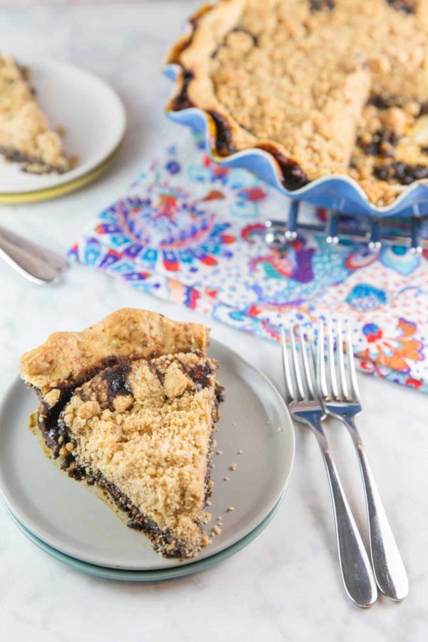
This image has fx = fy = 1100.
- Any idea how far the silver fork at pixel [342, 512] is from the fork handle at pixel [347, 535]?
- Around 0.015 m
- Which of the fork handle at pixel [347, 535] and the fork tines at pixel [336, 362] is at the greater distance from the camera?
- The fork tines
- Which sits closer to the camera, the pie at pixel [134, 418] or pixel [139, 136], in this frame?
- The pie at pixel [134, 418]
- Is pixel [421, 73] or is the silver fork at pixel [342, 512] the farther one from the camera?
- Pixel [421, 73]
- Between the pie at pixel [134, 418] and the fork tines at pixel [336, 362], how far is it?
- Around 0.155 m
